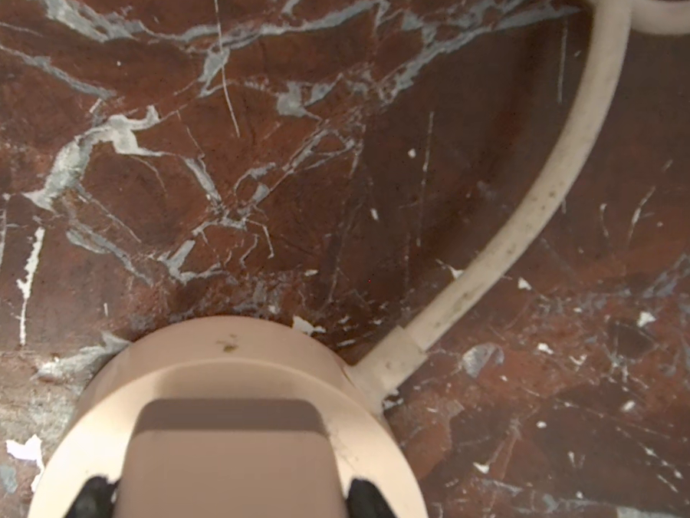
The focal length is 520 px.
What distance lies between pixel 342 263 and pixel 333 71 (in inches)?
1.97

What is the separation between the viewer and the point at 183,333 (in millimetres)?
135

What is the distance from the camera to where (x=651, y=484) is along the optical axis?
0.188 m

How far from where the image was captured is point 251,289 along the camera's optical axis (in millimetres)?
148

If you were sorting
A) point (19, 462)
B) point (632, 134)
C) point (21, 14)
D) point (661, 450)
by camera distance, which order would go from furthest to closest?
point (661, 450)
point (632, 134)
point (19, 462)
point (21, 14)

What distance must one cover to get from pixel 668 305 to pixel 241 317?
0.403 ft

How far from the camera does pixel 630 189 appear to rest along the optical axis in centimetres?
16.7

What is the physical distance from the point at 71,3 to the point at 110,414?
10.0 centimetres

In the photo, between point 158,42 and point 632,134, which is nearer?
point 158,42

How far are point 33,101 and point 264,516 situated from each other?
0.365ft

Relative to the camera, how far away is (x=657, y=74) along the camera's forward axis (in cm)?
16.2

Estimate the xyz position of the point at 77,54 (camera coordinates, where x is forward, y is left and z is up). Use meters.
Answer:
(0.123, 0.072, 0.051)

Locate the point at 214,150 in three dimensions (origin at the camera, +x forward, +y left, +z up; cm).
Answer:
(13.7, 3.7, 2.8)

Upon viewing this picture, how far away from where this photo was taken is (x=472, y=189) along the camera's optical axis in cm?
15.6

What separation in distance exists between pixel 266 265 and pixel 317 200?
2.2cm

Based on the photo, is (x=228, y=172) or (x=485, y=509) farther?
(x=485, y=509)

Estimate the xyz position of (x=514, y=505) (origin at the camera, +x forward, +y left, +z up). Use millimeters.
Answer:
(180, -47, -68)

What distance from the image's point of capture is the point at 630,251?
171mm

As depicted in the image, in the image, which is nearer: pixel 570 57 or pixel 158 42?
pixel 158 42

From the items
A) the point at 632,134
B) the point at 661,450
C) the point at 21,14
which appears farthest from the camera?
the point at 661,450

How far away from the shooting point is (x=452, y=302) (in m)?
0.143

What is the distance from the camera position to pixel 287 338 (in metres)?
0.142

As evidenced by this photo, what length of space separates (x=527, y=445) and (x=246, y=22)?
14.2 cm
